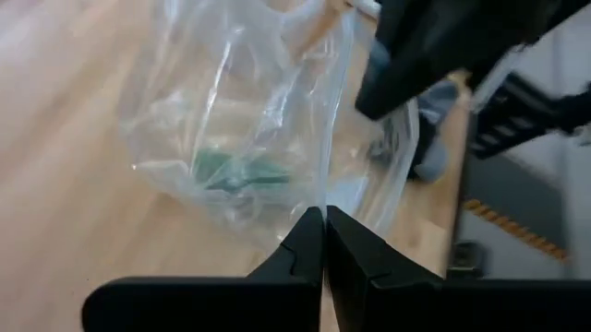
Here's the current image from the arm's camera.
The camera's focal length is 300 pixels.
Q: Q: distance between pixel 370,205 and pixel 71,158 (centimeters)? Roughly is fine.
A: 39 centimeters
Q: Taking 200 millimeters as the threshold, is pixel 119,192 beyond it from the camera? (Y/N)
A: Y
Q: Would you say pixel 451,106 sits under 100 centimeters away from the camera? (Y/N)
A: Y
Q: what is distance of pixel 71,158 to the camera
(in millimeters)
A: 342 millimeters
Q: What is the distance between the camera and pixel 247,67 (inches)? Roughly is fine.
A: 18 inches
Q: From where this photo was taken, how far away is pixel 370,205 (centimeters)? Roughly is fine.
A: 45 centimeters
